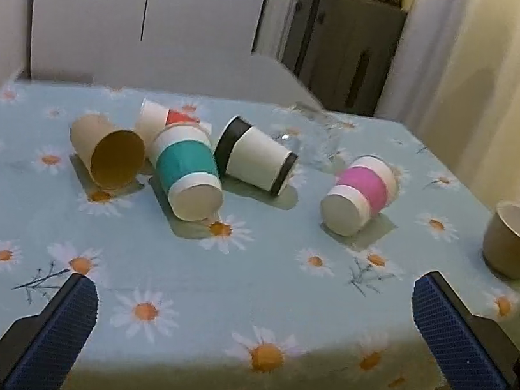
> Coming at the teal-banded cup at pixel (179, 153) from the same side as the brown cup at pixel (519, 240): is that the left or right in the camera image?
right
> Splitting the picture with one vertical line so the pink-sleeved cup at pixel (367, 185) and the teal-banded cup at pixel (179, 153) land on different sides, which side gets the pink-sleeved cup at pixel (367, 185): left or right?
right
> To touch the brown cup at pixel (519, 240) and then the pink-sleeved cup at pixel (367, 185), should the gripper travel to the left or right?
left
